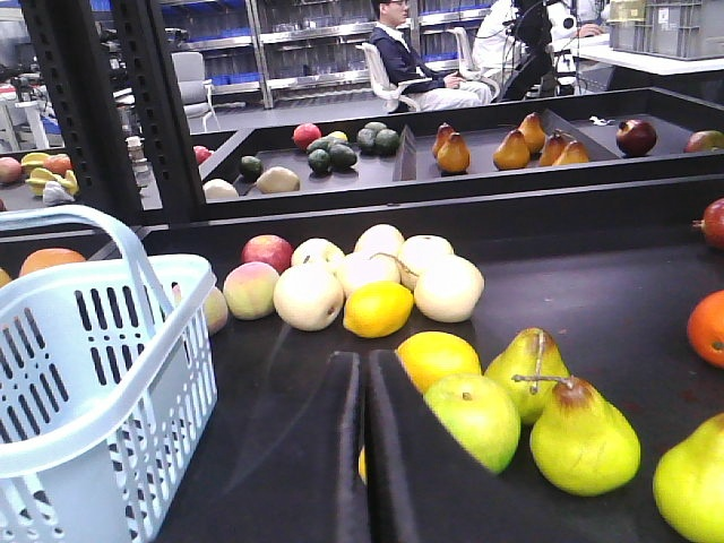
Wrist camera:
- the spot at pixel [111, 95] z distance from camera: 93.4 centimeters
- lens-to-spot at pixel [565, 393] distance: 40.6 centimeters
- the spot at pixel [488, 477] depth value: 7.4 centimeters
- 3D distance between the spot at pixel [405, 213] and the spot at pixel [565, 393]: 50.6 centimeters
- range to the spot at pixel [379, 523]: 8.9 centimeters
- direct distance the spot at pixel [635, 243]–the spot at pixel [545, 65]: 181.1 centimeters
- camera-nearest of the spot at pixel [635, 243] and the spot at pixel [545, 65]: the spot at pixel [635, 243]
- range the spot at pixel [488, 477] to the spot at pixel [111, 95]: 100.5 centimeters
